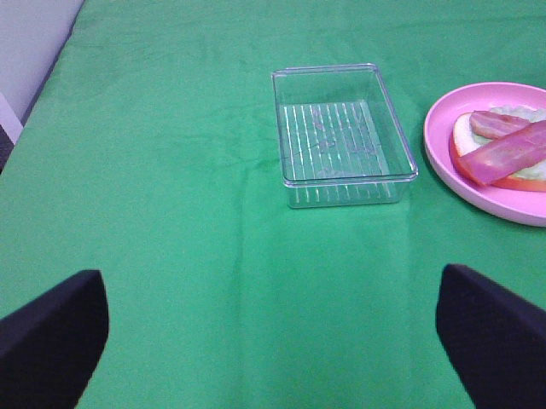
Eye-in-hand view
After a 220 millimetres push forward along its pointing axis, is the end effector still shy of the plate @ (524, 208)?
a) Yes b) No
a
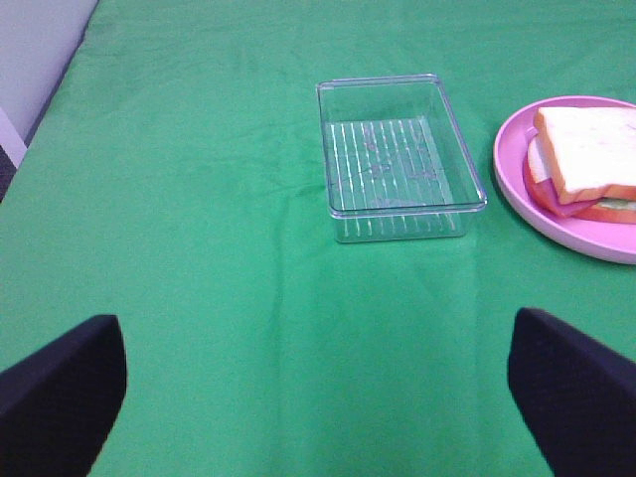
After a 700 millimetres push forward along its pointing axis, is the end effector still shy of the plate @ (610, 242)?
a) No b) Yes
a
